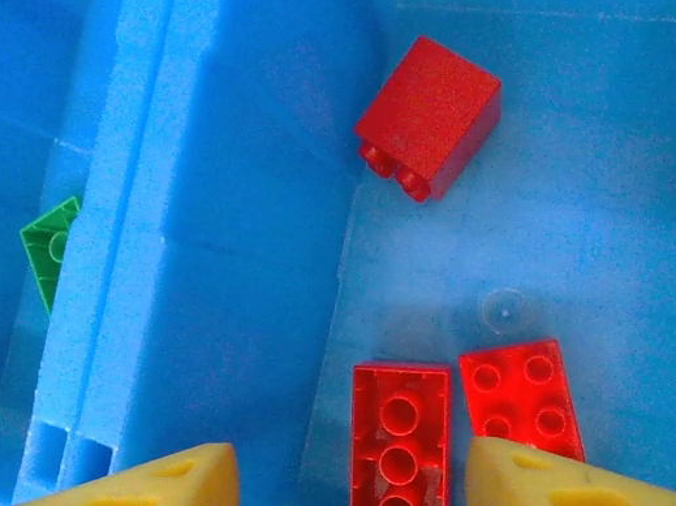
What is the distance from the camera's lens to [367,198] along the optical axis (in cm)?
19.9

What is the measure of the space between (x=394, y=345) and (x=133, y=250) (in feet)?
0.37

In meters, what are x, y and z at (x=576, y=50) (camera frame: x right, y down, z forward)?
(0.085, -0.073, 0.182)

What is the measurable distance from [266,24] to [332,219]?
0.08m

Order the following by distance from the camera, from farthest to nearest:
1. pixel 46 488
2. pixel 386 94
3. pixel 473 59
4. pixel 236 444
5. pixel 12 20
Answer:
pixel 12 20, pixel 473 59, pixel 386 94, pixel 236 444, pixel 46 488

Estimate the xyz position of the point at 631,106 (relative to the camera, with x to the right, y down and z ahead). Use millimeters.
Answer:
(102, -51, 175)

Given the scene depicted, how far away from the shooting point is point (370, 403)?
169 mm

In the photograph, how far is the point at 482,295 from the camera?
182 millimetres

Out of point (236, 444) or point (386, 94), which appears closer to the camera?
point (236, 444)

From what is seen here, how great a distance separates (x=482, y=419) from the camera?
0.519ft

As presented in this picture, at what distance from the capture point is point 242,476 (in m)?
0.14

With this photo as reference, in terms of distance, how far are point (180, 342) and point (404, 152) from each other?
0.10 m

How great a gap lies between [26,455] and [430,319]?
0.426 feet

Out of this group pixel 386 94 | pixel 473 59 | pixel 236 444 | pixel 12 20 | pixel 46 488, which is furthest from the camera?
pixel 12 20

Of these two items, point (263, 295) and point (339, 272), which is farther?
point (339, 272)

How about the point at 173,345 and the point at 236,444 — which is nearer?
the point at 173,345

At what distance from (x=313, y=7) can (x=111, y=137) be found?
0.07 meters

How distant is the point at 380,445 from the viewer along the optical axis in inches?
6.53

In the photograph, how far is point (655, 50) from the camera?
0.17m

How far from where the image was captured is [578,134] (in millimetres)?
179

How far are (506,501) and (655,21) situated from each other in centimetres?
17.8

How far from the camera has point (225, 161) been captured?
11.4cm

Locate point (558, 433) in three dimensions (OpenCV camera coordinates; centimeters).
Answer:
(6.6, 5.4, 14.9)
